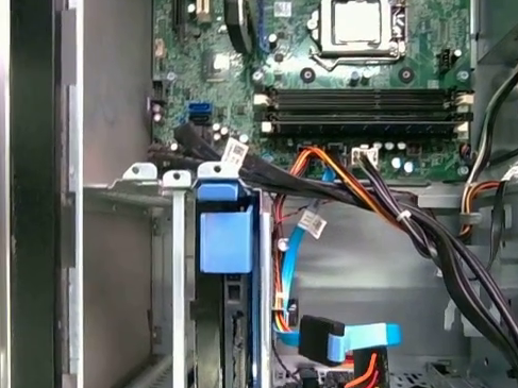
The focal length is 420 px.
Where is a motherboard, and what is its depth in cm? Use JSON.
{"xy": [348, 66], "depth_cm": 31.9}
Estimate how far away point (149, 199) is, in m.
0.262
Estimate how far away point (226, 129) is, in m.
0.311
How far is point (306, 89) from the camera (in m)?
0.316
